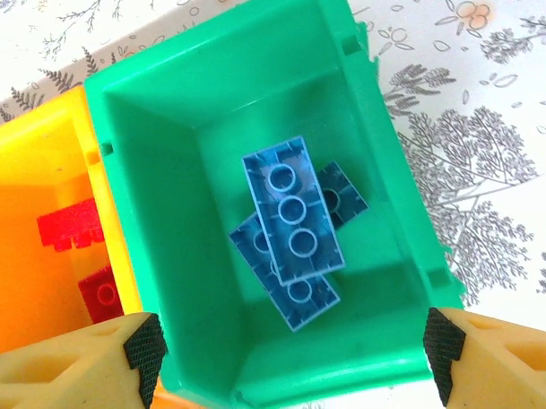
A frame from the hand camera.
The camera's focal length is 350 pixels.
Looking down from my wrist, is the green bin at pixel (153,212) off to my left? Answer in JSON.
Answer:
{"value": true}
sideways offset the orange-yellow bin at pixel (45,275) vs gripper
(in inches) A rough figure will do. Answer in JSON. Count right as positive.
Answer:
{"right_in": -6}
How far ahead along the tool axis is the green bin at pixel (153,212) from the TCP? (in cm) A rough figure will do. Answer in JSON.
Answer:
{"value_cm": 7}
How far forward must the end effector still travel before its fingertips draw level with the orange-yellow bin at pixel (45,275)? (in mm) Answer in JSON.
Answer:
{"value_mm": 111}
